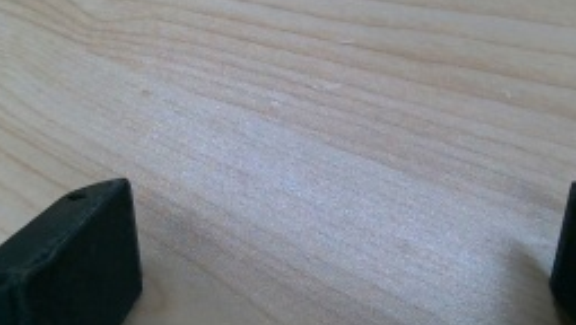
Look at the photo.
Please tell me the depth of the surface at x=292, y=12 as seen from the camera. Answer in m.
I'd say 0.135 meters.
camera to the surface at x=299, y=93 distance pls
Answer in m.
0.122 meters from the camera.
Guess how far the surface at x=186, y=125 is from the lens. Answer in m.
The depth is 0.118 meters.
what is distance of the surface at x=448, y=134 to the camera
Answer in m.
The depth is 0.115 meters.
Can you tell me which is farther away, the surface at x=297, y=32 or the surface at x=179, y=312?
The surface at x=297, y=32 is more distant.
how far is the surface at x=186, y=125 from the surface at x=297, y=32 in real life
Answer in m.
roughly 0.039 meters
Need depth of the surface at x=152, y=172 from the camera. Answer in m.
It's 0.112 meters away.
